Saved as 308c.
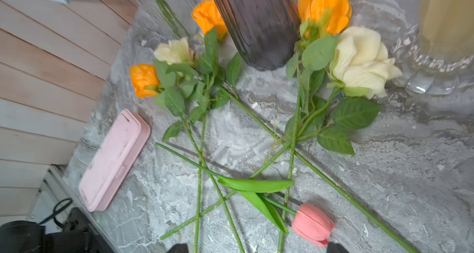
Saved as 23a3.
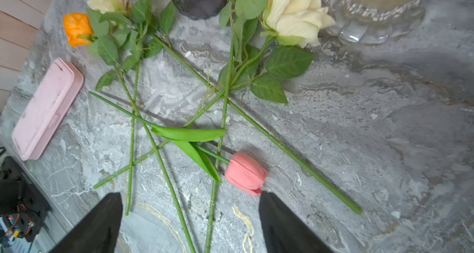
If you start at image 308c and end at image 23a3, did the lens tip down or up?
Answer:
down
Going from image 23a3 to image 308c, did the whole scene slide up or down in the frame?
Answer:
down
